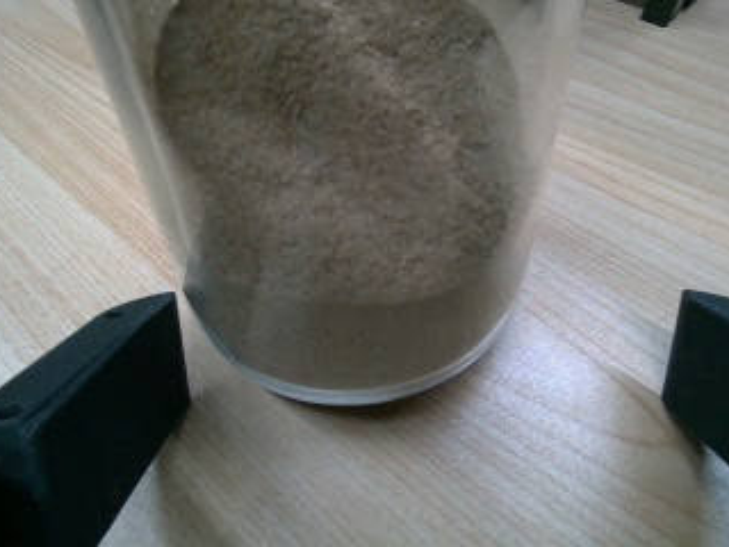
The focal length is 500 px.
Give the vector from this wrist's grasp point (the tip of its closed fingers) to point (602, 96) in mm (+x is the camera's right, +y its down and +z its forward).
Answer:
(45, -49, 4)

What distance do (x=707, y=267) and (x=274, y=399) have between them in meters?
0.077

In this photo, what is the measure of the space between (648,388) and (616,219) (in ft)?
0.113

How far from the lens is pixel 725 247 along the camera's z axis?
8.8 centimetres

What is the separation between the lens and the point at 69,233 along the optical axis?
0.296 ft

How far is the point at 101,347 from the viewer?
0.049 m

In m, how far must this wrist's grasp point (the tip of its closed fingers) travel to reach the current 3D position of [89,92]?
0.091

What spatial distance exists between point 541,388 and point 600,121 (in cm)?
6.9

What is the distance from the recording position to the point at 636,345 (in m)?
0.076

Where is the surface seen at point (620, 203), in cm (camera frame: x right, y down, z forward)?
(5.0, -1.3, 9.5)

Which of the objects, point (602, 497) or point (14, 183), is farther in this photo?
point (14, 183)

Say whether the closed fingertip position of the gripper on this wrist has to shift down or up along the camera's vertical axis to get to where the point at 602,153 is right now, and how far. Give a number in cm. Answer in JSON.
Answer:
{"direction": "up", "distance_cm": 3.2}

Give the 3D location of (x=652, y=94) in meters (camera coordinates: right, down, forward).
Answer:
(0.069, -0.043, 0.116)

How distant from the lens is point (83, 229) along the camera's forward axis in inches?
3.58

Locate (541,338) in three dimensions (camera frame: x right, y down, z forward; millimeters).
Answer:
(28, 10, 77)

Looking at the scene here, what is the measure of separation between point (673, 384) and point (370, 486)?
43 millimetres

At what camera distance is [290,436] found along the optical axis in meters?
0.068

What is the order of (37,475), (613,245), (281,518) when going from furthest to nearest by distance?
(613,245), (281,518), (37,475)

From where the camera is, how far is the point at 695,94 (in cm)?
11.6

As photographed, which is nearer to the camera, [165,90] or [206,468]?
[165,90]

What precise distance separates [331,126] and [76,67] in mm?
114

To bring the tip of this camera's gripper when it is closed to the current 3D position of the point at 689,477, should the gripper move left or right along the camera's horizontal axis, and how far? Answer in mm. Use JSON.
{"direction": "right", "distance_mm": 31}

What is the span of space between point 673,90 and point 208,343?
0.121 metres

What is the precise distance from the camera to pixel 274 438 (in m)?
0.068

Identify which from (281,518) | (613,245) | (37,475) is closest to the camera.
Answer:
(37,475)

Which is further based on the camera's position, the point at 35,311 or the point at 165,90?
the point at 35,311

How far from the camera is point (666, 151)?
0.341ft
